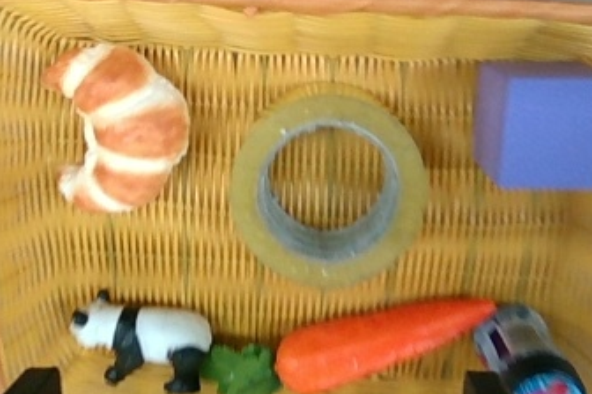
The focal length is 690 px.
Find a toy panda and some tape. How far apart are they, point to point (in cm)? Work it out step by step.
Toy panda: pixel (145, 335), depth ≈ 42.5 cm
Tape: pixel (309, 255), depth ≈ 39.7 cm
Gap across the image ≈ 11.5 cm
Depth gap = 42.5 − 39.7 = 2.8 cm
Distance = √(gap across the image² + depth gap²) = √(11.5² + 2.8²) = 11.8 cm
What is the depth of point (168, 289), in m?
0.45
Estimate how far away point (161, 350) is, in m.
0.43
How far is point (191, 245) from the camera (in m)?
0.44
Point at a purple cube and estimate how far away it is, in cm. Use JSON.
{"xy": [548, 118], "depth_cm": 35.7}
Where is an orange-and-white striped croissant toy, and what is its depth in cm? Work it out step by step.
Location: (133, 111)
Opposite edges: (107, 45), (132, 208)
Span in the image = √((132 − 107)² + (208 − 45)²) = 165 px
Physical span ≈ 9.5 cm
Distance from the camera = focal length × physical span ÷ span in the image = 690 × 9.5 ÷ 165 = 39.7 cm
